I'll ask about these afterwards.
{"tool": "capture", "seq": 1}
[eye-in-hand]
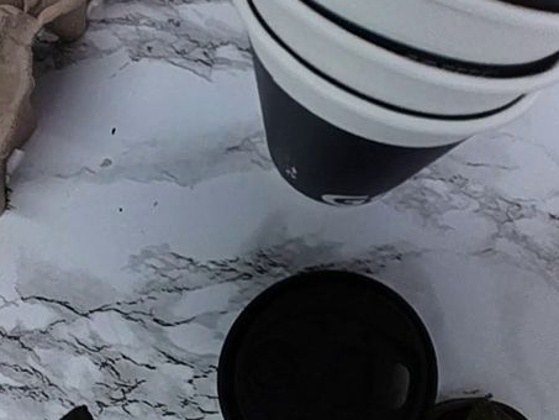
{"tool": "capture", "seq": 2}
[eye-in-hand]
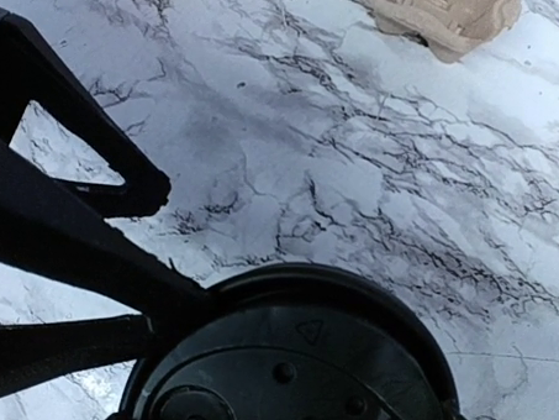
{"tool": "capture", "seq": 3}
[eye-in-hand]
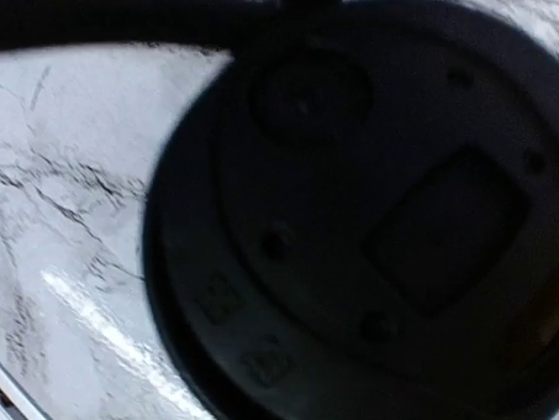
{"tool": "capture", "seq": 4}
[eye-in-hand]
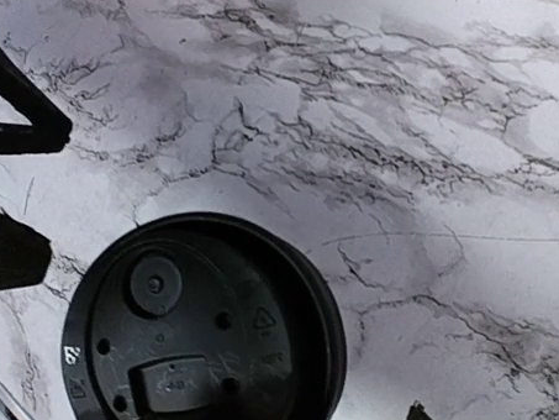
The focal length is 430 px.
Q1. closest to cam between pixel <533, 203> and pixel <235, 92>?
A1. Should be pixel <533, 203>.

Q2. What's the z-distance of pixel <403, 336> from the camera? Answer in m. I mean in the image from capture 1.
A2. Roughly 0.150 metres.

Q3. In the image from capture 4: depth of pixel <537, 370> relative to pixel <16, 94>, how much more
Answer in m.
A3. 0.065 metres more distance.

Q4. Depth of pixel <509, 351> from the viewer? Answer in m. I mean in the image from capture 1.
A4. 0.177 metres from the camera.

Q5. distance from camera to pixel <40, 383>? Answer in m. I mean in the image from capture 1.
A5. Depth: 0.163 metres.

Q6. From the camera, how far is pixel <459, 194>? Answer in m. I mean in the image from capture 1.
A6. About 0.197 metres.

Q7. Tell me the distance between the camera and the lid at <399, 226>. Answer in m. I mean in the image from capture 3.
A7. Roughly 0.058 metres from the viewpoint.

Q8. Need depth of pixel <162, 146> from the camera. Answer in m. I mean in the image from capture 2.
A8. That's 0.240 metres.

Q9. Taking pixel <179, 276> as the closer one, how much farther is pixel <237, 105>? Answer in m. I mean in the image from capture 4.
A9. Depth difference is 0.145 metres.

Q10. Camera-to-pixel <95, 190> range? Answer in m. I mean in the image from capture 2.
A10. About 0.135 metres from the camera.

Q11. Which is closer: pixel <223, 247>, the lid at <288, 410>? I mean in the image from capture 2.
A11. The lid at <288, 410> is nearer.

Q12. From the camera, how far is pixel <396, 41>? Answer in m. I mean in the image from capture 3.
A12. Looks like 0.064 metres.

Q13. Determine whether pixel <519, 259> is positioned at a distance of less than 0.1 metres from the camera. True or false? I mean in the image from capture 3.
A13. True

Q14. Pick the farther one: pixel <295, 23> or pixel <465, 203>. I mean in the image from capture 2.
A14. It would be pixel <295, 23>.

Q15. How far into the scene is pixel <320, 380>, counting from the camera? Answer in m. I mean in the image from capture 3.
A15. It's roughly 0.054 metres from the lens.

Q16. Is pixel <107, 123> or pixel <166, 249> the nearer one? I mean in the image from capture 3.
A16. The closer one is pixel <166, 249>.

